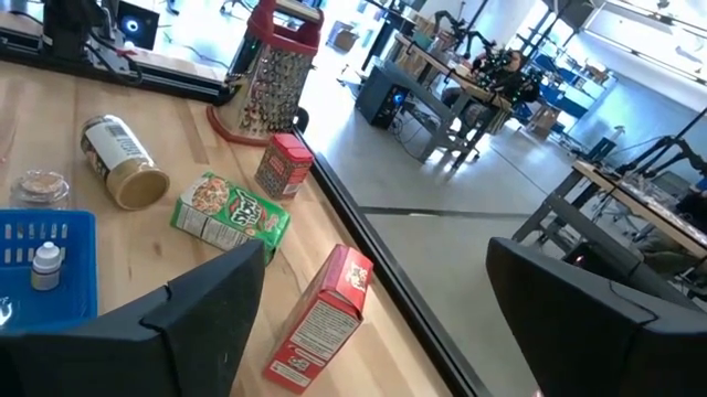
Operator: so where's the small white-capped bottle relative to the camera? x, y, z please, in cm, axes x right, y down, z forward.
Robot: [-24.3, 4.7, 28.5]
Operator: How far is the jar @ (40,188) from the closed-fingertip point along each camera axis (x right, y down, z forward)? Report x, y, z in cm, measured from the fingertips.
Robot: [-28.4, -2.5, 20.3]
